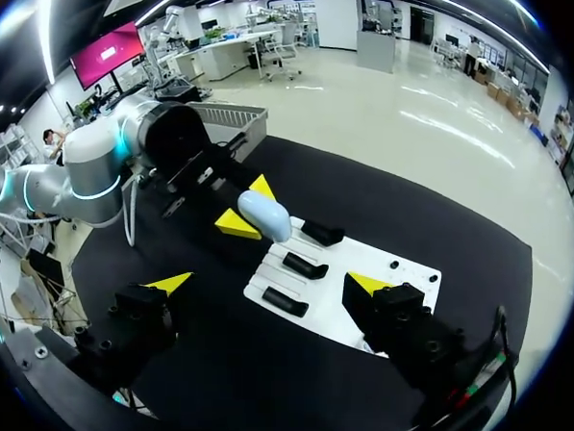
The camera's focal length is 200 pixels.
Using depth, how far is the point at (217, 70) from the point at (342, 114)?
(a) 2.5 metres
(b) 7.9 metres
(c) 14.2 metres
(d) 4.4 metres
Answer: (a)
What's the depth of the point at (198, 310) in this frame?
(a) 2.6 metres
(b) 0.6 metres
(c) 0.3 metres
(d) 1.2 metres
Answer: (c)
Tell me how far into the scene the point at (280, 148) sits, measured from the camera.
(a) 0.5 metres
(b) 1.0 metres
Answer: (a)
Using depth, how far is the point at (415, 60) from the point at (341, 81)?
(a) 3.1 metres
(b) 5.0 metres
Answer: (a)
